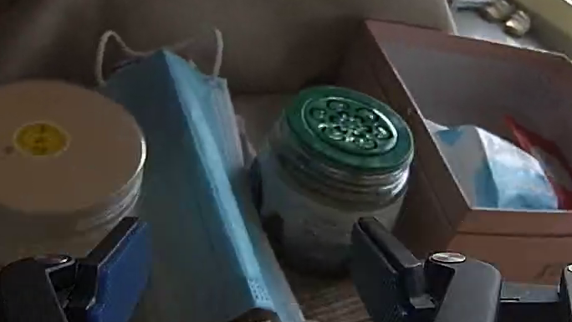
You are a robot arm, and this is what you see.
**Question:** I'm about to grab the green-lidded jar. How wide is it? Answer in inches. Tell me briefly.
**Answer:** Best guess: 2.7 in.

